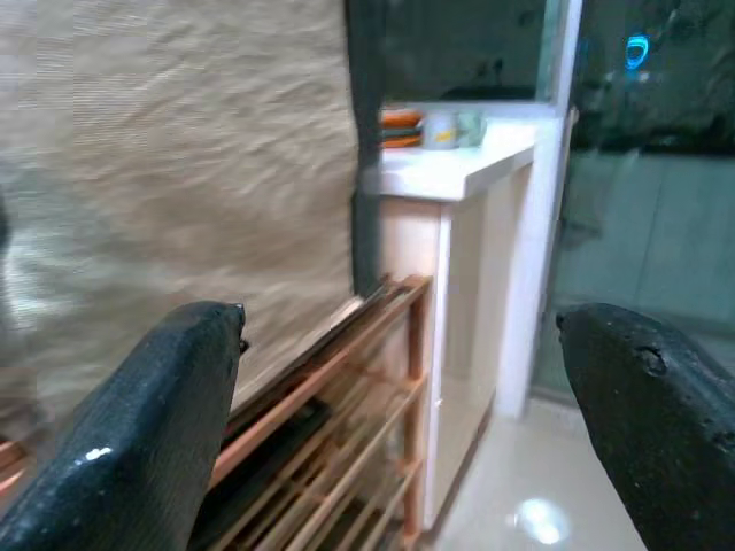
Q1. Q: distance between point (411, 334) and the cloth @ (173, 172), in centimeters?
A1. 52.1

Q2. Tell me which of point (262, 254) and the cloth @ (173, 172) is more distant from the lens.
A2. point (262, 254)

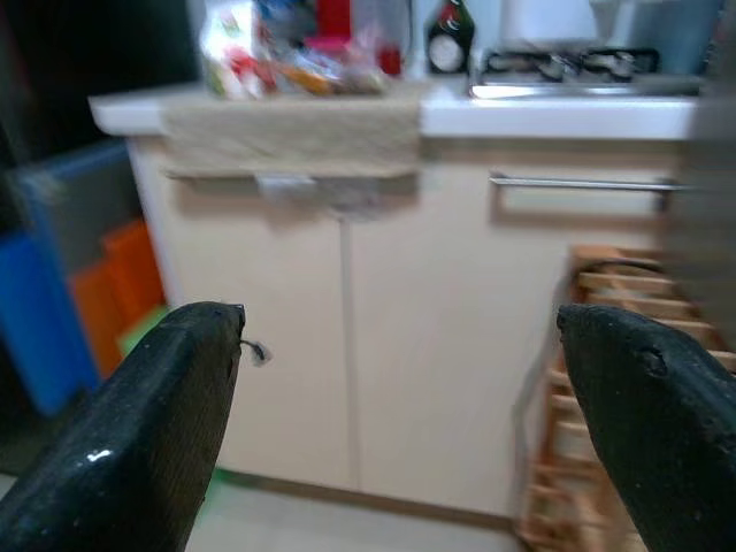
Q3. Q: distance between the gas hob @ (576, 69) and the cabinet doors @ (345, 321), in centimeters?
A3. 44.7

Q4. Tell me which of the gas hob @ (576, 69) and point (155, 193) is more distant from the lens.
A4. point (155, 193)

